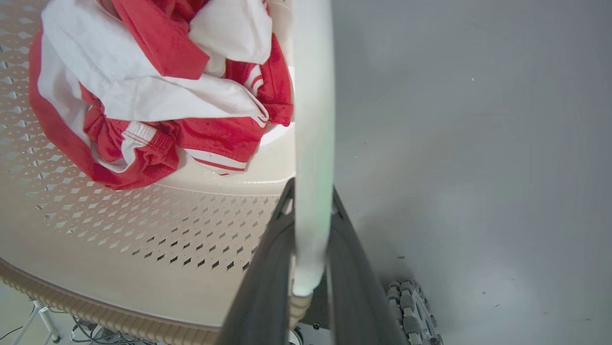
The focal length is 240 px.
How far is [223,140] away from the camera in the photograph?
23.2 cm

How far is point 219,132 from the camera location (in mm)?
227

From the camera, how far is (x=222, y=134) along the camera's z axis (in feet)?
0.75
